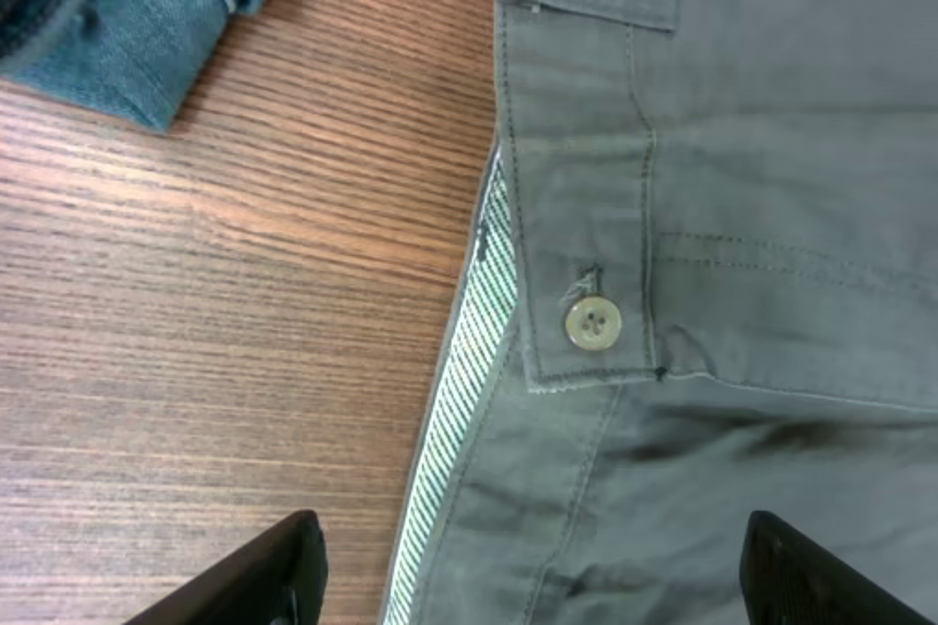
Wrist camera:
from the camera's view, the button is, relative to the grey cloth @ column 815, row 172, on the left.
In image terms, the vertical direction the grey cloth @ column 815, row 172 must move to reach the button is down.
